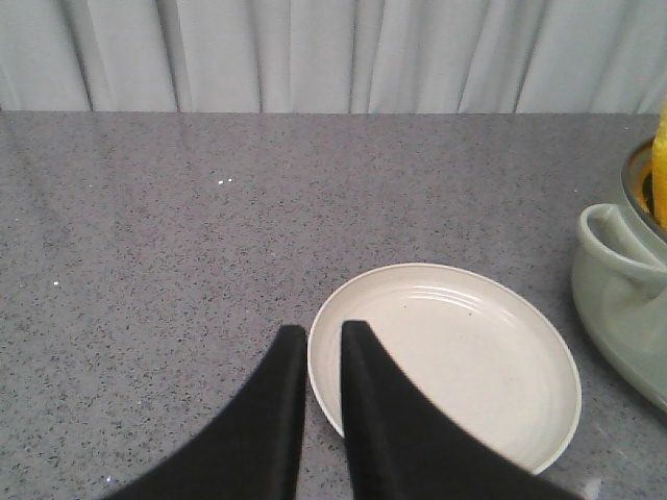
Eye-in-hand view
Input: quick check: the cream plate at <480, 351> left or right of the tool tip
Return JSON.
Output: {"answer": "right"}
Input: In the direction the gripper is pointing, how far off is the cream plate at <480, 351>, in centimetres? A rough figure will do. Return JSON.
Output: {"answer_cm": 24}
